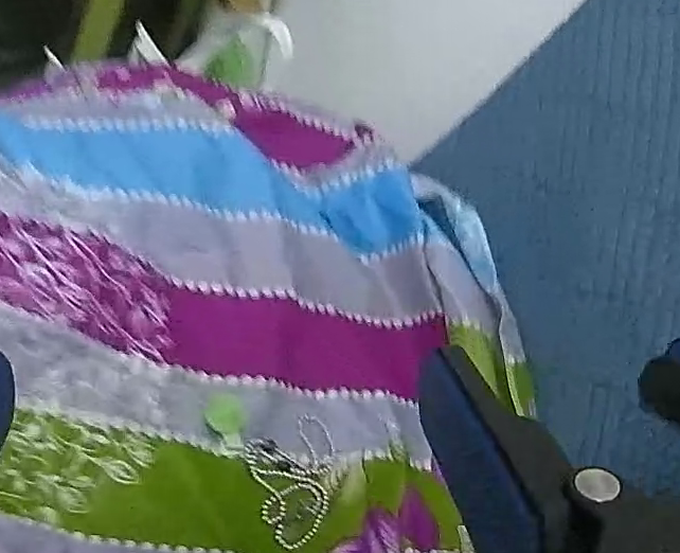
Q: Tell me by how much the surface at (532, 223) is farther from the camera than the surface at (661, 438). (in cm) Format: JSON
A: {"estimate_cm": 9.4}
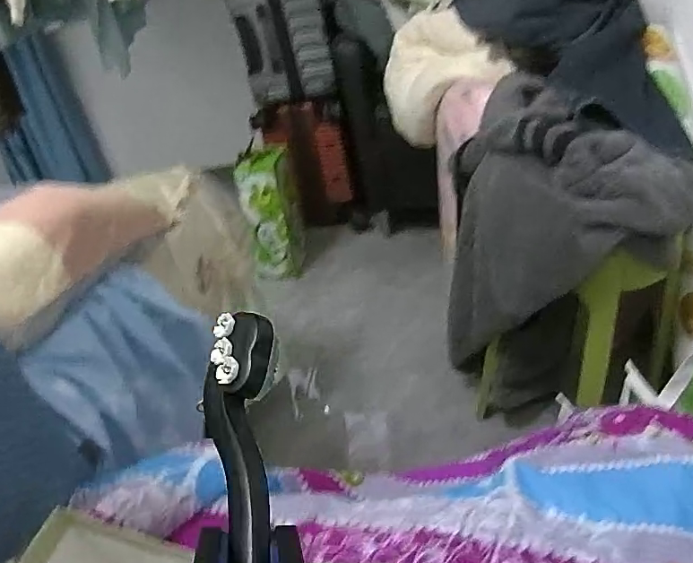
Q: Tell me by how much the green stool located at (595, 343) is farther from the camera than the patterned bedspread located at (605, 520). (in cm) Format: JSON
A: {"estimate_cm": 36.1}
